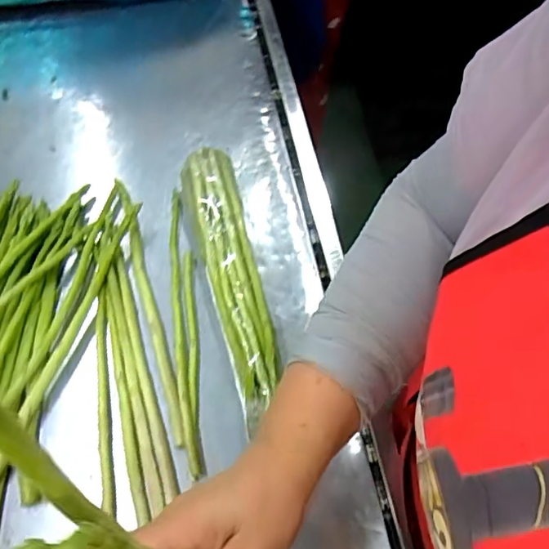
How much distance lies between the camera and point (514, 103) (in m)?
0.300

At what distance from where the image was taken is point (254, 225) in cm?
64.5

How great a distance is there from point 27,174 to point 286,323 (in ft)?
1.192

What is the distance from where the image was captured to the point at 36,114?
70.4cm

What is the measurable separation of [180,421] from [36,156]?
0.374 metres

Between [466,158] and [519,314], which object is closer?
[519,314]

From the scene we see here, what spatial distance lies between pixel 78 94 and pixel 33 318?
0.321 meters

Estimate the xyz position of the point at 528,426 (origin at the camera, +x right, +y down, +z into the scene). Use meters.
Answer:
(0.103, 0.062, 0.228)

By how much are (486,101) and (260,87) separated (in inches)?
18.35

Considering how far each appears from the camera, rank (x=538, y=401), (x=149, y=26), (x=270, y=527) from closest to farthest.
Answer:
1. (x=538, y=401)
2. (x=270, y=527)
3. (x=149, y=26)

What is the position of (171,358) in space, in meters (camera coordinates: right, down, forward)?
(-0.103, 0.084, 0.562)

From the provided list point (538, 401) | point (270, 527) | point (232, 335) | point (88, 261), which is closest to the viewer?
point (538, 401)

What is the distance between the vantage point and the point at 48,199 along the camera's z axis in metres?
0.676

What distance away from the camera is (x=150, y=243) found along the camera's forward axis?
0.658 m

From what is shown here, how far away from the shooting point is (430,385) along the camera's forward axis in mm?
283

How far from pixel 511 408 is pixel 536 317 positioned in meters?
0.040

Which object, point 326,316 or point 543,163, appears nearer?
point 543,163

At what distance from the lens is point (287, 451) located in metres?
0.326

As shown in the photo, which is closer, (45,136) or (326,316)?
(326,316)

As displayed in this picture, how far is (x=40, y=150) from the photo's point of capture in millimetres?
676

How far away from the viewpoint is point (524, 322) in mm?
238

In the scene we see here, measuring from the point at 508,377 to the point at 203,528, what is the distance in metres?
0.176

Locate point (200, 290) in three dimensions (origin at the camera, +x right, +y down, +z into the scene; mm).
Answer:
(-79, 17, 594)
